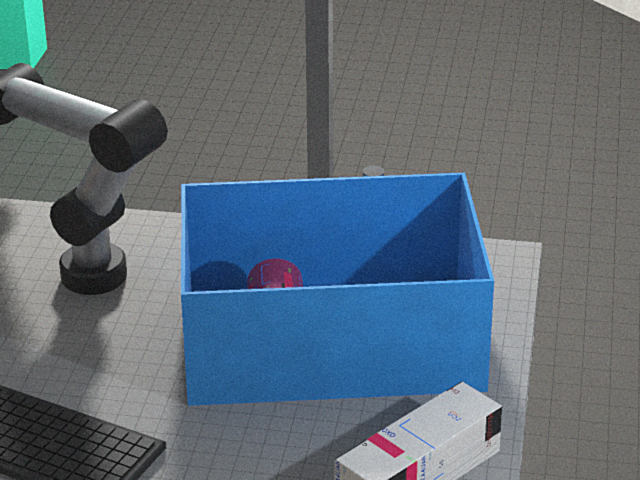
Q1. Of the spot at pixel x=155, y=277 and the spot at pixel x=614, y=64, which one is farther from the camera?
A1. spot at pixel x=614, y=64

Q2. Of the spot at pixel x=505, y=265 and the spot at pixel x=264, y=330, which one is farther from the camera?
A2. spot at pixel x=505, y=265

Q3. How far does the spot at pixel x=464, y=321 lie from the point of view of this shot? Give it in feet. No need to be exact.
A3. 7

Q4. The spot at pixel x=463, y=259: less than 4 ft from camera? Reply YES or NO.
A4. NO

Q5. Between the spot at pixel x=264, y=330 and the spot at pixel x=155, y=277, what's the distance? Give it in feet. No need to be exact.
A5. 1

Q6. So how far away from us is the spot at pixel x=387, y=419 in this picture? Give it in feet. No need to be exact.
A6. 7

Q7. distance from the spot at pixel x=464, y=321 to the spot at pixel x=505, y=265? Give it in feet. No need to be exact.
A7. 1

